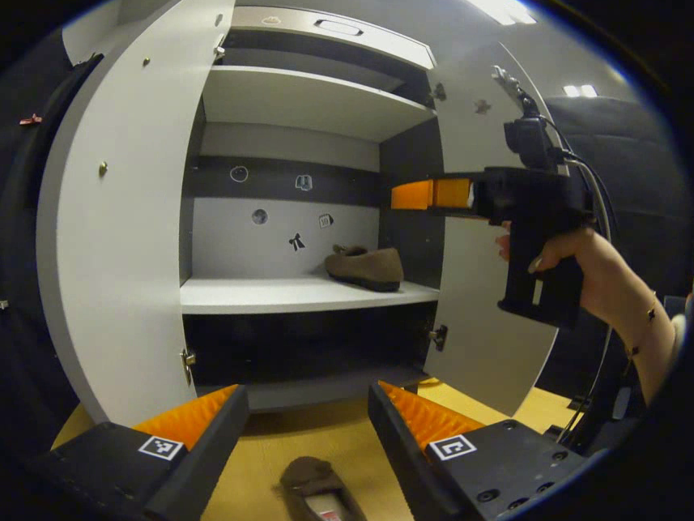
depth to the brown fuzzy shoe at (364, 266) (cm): 50.1
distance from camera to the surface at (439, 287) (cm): 52.6
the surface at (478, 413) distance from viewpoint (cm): 47.1
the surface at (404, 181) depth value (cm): 62.9
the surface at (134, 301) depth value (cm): 14.5
